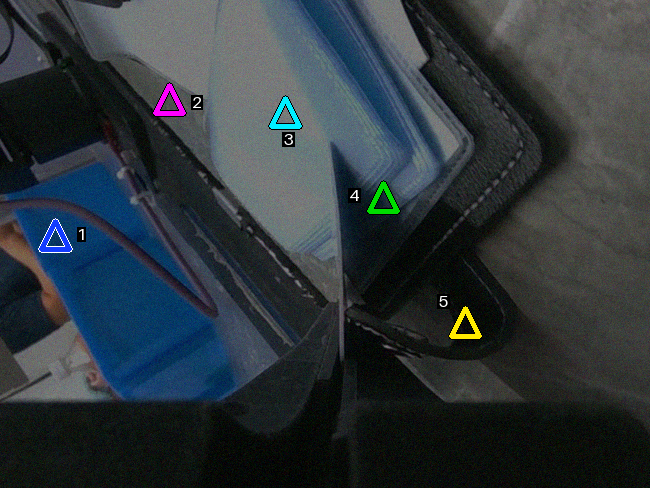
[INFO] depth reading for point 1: 59.2 cm.
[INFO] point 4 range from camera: 11.7 cm.
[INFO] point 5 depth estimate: 12.5 cm.
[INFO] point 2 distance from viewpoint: 26.8 cm.
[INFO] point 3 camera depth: 13.1 cm.
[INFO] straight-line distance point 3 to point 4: 3.6 cm.
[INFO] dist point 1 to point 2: 39.7 cm.
